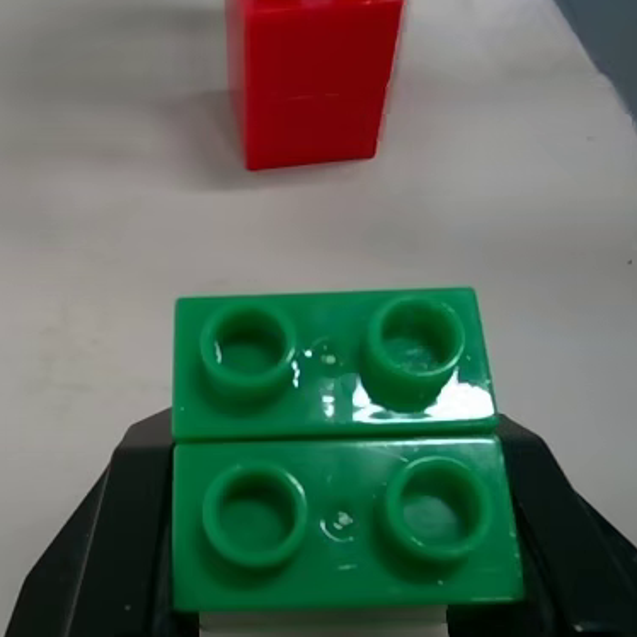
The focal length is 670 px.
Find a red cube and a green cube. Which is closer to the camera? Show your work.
Red cube: at (312, 41), depth ≈ 12.7 cm
Green cube: at (312, 365), depth ≈ 7.5 cm
Comparison: 7.5 < 12.7
Closer: green cube
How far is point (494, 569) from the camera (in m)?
0.07
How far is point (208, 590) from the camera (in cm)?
6.6
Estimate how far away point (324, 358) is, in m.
0.07
